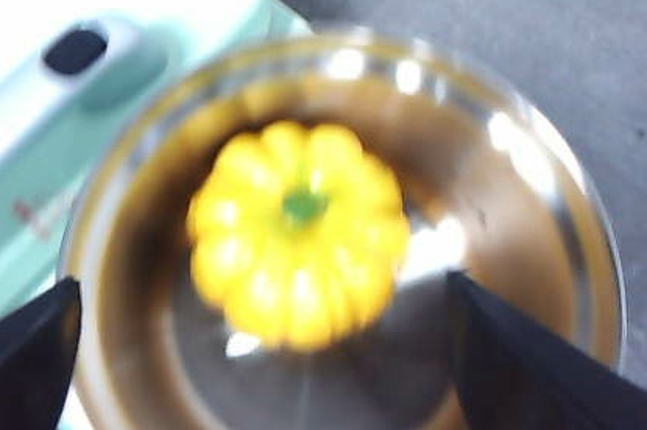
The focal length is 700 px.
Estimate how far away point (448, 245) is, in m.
0.245
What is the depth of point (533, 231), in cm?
20.8
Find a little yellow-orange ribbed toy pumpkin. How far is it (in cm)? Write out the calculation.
Position in the image: (295, 234)
Endpoints: (187, 229), (409, 245)
Apparent size = sqrt((409 - 187)**2 + (245 - 229)**2) = 223 px
Real size ~ 7.7 cm
Distance from the camera = focal length * real size / apparent size = 700 * 7.7 / 223 = 24.2 cm
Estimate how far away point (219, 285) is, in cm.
23.6
